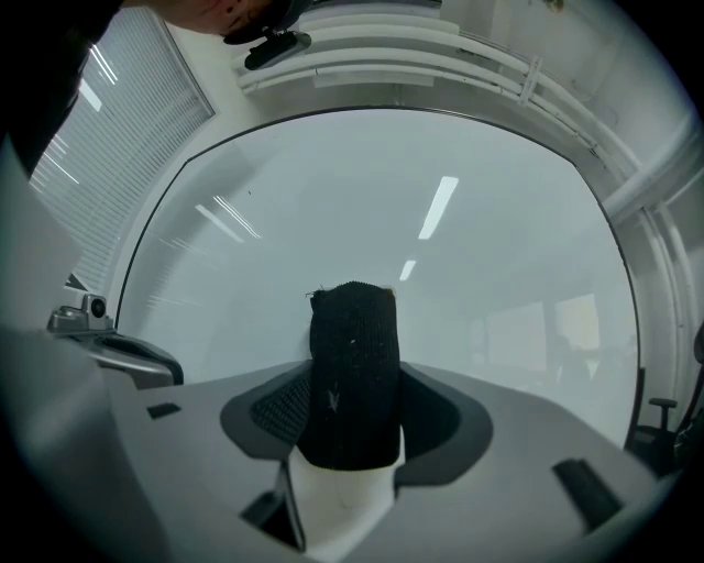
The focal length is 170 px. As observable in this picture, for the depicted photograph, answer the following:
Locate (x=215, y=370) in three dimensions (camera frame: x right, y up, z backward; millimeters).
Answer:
(-154, -101, -140)

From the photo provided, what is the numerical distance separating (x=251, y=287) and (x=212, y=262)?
86mm

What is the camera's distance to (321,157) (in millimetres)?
226

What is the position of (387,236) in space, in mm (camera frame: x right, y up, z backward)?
(38, 47, -176)

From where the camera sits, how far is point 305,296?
0.155 meters

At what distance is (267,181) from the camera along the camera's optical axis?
0.708ft

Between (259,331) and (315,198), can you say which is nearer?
(259,331)

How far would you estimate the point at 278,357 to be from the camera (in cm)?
13.9

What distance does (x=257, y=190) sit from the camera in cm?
21.3

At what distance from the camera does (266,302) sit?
157 millimetres

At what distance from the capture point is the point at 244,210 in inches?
8.00

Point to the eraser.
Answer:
[352,363]

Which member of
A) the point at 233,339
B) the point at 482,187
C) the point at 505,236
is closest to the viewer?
the point at 233,339

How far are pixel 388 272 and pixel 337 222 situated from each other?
0.080 meters

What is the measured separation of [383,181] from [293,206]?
12.5cm

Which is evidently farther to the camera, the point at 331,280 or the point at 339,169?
the point at 339,169

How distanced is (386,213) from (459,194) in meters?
0.127

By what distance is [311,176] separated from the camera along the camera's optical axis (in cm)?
20.8

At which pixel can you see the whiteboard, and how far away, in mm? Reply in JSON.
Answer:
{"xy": [329, 208], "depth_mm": 186}
